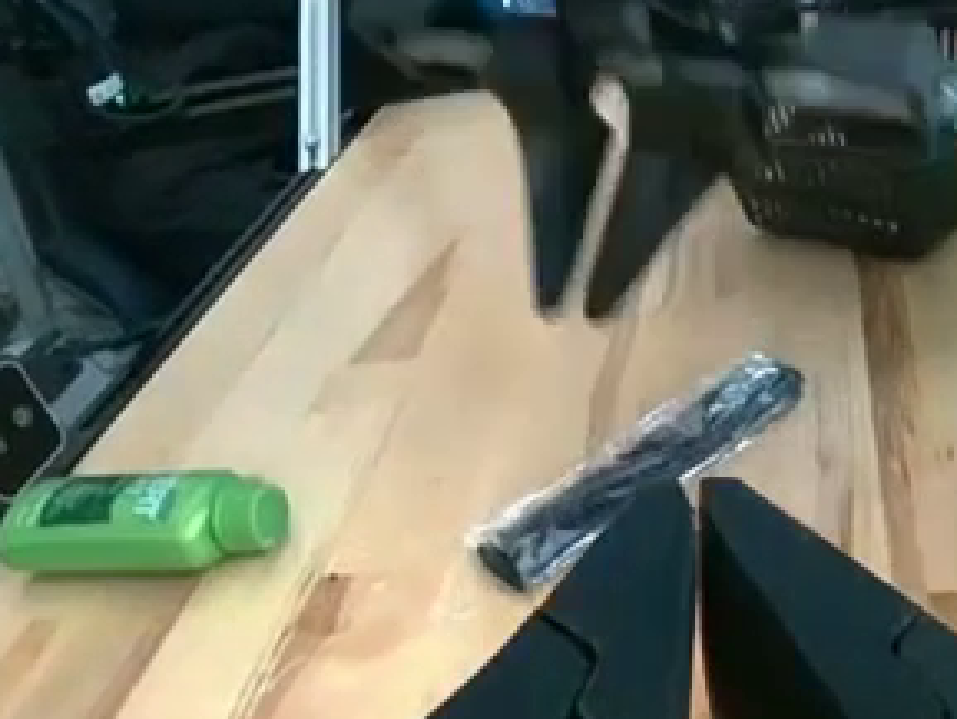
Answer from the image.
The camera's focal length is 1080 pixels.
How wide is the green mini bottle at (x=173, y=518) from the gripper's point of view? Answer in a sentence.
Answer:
Width-wise, the green mini bottle at (x=173, y=518) comes in at 3.2 centimetres.
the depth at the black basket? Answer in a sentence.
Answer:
In camera coordinates, the black basket has a depth of 42.5 centimetres.
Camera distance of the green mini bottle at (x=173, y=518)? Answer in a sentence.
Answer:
From where the picture was taken, the green mini bottle at (x=173, y=518) is about 34.9 centimetres away.
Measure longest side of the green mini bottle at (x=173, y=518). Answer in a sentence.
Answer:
In real life, the green mini bottle at (x=173, y=518) is about 9.9 centimetres long.
